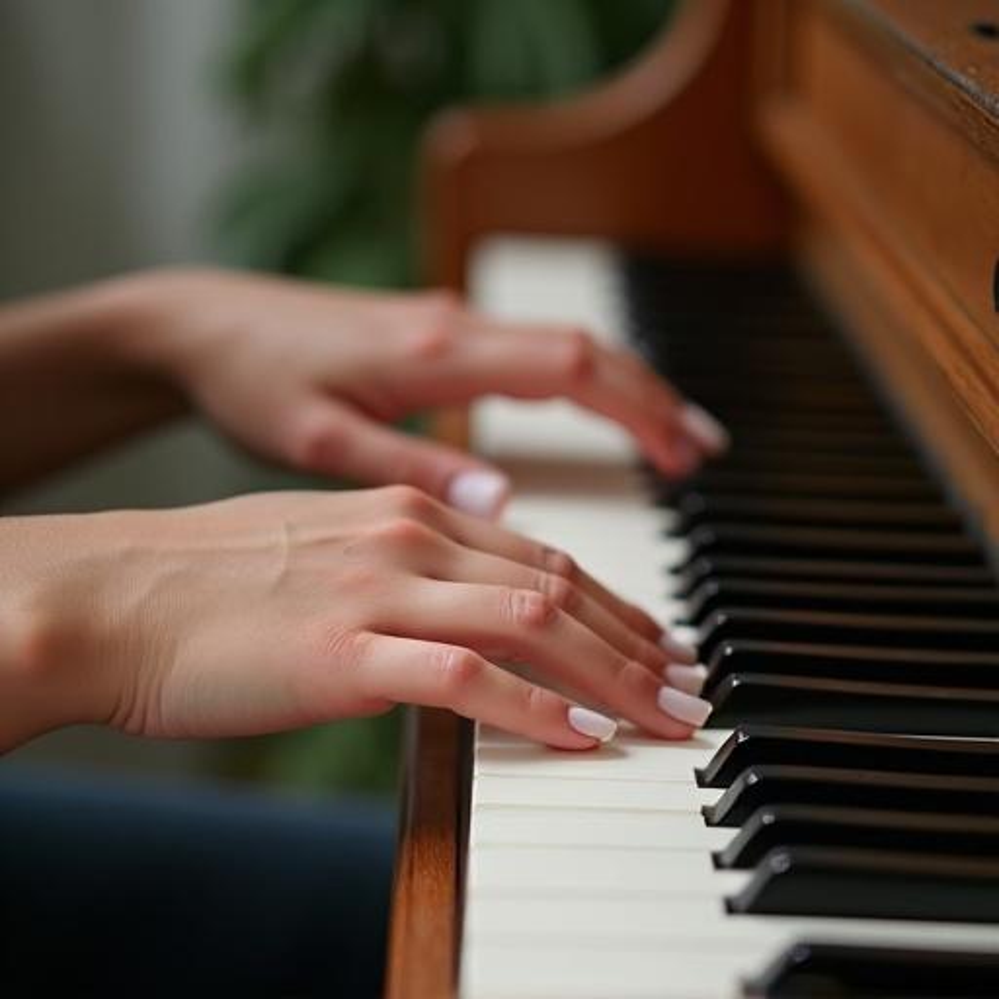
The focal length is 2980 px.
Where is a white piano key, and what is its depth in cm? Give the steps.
Location: (598, 873)
Edge pixels: (469, 869), (746, 877)
Size in the image = sqrt((746 - 469)**2 + (877 - 869)**2) = 277 px
True size ~ 5.7 cm
Depth = focal length * true size / size in the image = 2980 * 5.7 / 277 = 61.3 cm
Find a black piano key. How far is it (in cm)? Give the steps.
Location: (832, 543)
Edge pixels: (687, 539), (980, 551)
Size in the image = sqrt((980 - 687)**2 + (551 - 539)**2) = 293 px
True size ~ 7.7 cm
Depth = focal length * true size / size in the image = 2980 * 7.7 / 293 = 78.3 cm
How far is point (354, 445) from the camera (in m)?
0.830
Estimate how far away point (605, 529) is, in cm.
81.5
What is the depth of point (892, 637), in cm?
72.3
